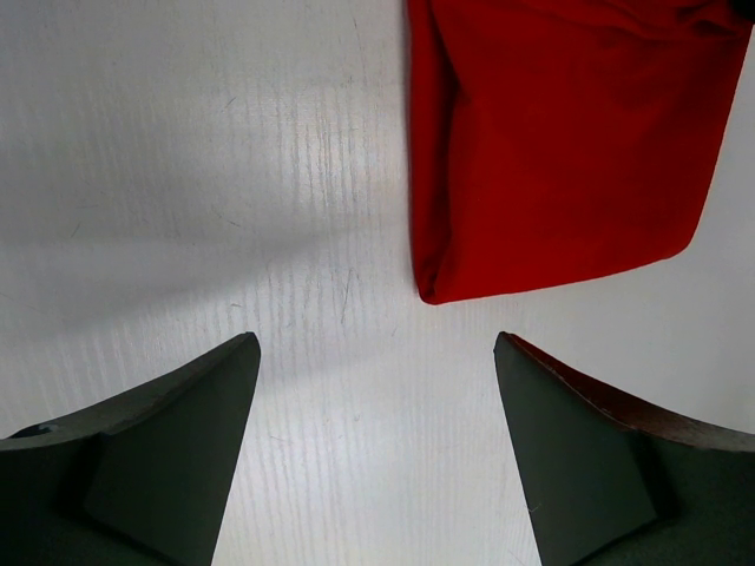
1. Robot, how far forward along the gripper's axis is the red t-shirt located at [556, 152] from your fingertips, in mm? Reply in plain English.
Only counting the approach direction, the red t-shirt located at [556, 152] is forward of the fingertip plane by 86 mm.
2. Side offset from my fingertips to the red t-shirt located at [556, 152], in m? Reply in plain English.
The left-right offset of the red t-shirt located at [556, 152] with respect to the end effector is 0.075 m right.
